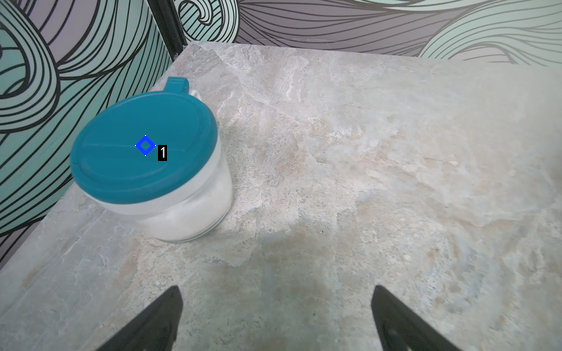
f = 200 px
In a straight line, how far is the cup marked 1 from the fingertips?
4.2 in.
